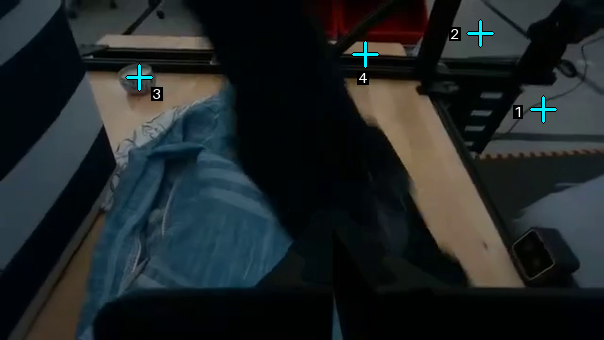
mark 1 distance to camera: 211 centimetres
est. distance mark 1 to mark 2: 109 centimetres
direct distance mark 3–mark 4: 46 centimetres
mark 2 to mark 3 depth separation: 225 centimetres
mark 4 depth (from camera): 68 centimetres
